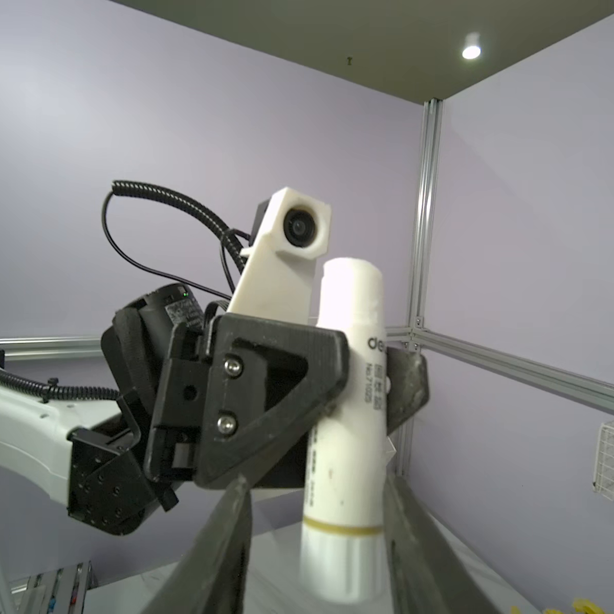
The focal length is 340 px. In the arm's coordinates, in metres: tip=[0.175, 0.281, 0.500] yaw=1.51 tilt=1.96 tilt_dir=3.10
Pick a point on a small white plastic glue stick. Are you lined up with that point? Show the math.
Small white plastic glue stick: at (342, 544)
Where the gripper would land, going straight down: (315, 514)
Gap right in the picture ≈ 0.007 m
Gap up in the picture ≈ -0.004 m
Picture right, in the arm's axes = (cos(yaw), sin(yaw)) = (cos(1.51), sin(1.51)) = (0.061, 0.998)
Picture up, in the arm's axes = (-sin(yaw), cos(yaw)) = (-0.998, 0.061)
Move = gap right × picture right + gap up × picture up = 0.007 × (0.061, 0.998) + (-0.004) × (-0.998, 0.061) = (0.004, 0.007) m
Goal = tip + move = (0.175, 0.281) + (0.004, 0.007) = (0.179, 0.288) m
Length of the move = √(0.004² + 0.007²) = 0.008 m
Lined up (within 0.02 m)? 0.008 < 0.02, so yes
